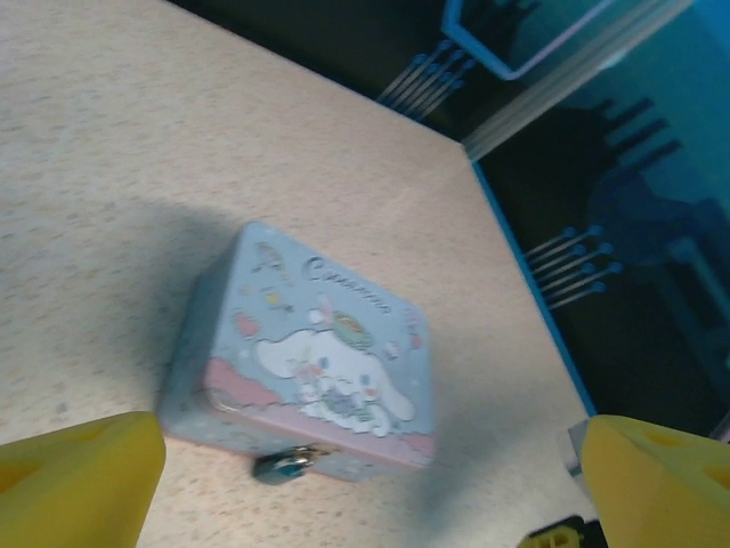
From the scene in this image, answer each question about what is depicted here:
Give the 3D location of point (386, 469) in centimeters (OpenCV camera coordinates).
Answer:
(1.5, 13.5, 30.4)

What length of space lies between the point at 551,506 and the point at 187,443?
443 mm

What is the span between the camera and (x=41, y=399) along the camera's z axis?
23.3cm

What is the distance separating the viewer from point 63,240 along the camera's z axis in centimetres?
27.8

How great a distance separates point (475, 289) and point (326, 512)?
0.400 m

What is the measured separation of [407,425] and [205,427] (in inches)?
5.23

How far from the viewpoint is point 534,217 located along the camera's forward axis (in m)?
0.852

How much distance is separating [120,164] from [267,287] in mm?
163

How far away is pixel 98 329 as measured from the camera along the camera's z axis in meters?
0.269

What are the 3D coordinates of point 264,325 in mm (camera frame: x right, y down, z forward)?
(-59, 31, 260)

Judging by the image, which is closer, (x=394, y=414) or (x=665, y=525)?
(x=665, y=525)

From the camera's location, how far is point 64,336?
0.832ft

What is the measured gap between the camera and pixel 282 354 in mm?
260

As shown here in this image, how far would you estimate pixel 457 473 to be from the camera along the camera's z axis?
1.417 ft

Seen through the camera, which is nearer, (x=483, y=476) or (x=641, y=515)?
(x=641, y=515)

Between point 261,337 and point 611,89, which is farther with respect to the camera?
point 611,89

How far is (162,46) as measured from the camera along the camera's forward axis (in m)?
0.424

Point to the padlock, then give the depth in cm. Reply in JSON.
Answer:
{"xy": [283, 464], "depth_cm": 27.6}

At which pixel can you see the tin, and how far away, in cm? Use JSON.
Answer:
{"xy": [314, 344], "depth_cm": 28.0}
